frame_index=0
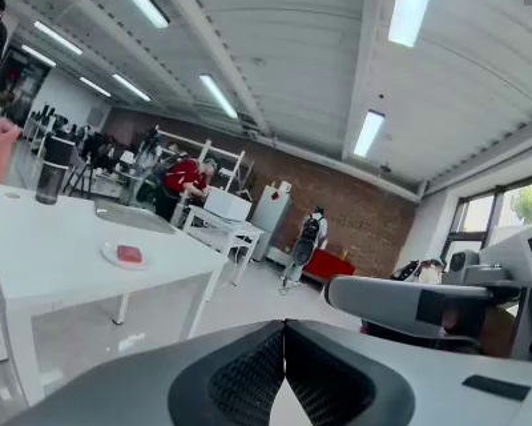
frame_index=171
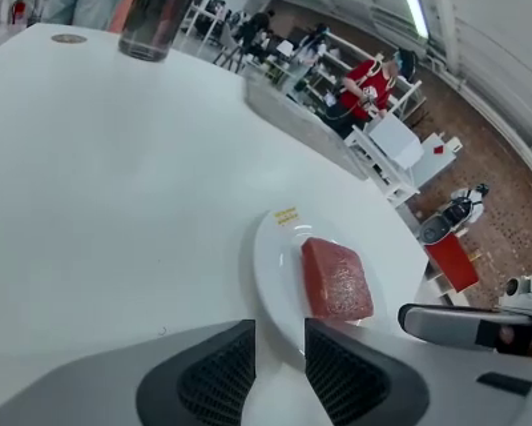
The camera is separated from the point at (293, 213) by 0.2 meters.
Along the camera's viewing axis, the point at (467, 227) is 2.4 meters out.
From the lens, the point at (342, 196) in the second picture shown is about 0.3 meters away.
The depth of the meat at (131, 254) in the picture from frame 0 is 0.5 meters.
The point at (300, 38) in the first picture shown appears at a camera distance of 1.8 meters.
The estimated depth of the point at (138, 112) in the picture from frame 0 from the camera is 5.5 meters.
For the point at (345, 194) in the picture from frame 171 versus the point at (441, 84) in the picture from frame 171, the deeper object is the point at (441, 84) in the picture from frame 171.
